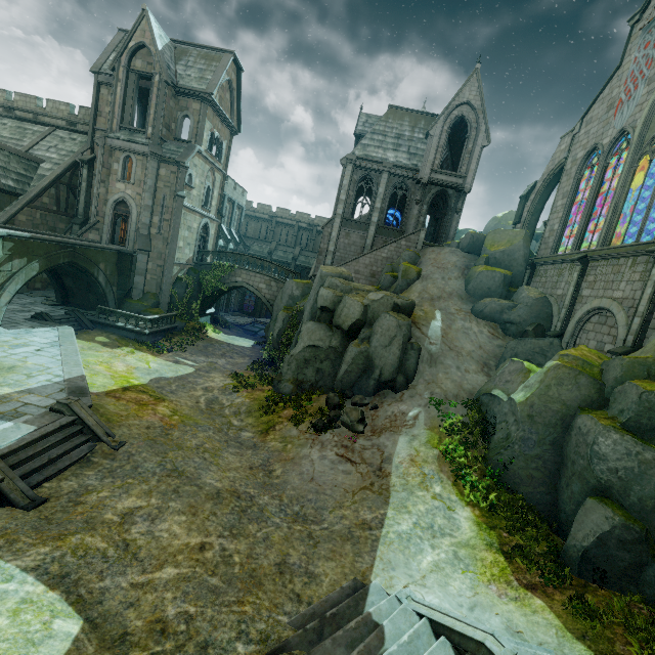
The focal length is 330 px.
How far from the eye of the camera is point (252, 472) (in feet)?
40.0

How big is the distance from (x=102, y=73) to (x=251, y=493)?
1311 inches

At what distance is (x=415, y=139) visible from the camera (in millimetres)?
30625

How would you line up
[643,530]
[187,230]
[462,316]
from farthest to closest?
1. [187,230]
2. [462,316]
3. [643,530]

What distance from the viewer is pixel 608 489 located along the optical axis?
909 centimetres

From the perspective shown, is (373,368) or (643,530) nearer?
(643,530)

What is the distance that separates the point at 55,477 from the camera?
9.23 metres

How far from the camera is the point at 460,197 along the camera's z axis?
29.4m

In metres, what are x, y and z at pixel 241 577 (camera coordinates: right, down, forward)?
(-2.03, 5.88, 7.70)

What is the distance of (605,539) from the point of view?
8367mm

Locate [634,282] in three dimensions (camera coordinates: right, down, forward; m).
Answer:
(13.89, -2.02, 14.84)

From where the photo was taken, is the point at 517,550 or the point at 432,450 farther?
the point at 432,450

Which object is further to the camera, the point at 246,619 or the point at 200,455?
the point at 200,455

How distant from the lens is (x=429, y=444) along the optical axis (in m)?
13.4

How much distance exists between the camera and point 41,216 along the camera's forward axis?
83.5ft

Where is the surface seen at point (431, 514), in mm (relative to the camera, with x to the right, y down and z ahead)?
(3402, 6117, 10727)

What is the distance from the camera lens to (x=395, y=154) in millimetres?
30094

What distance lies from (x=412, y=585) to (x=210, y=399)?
12.9 meters

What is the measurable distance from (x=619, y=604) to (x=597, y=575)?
2.93 ft

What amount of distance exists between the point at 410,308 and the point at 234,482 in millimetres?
12041

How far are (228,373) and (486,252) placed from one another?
2052 centimetres

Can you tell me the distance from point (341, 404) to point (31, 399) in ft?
39.1

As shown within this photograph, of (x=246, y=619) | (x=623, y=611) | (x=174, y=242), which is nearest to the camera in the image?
(x=246, y=619)
